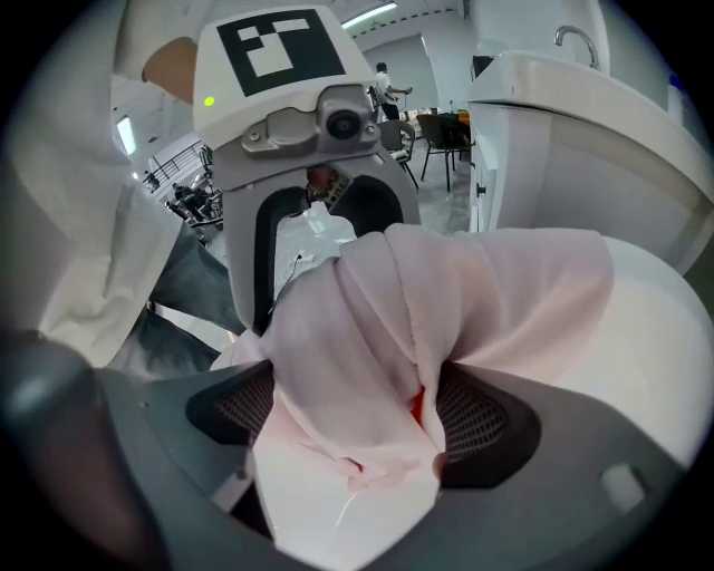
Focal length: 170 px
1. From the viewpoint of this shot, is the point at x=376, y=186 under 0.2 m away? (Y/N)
Y
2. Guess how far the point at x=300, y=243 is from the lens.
1.73 m
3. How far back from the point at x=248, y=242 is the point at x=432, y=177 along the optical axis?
1.51 m
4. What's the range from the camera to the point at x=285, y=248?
1.79 m
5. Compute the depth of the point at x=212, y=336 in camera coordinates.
1.40 m
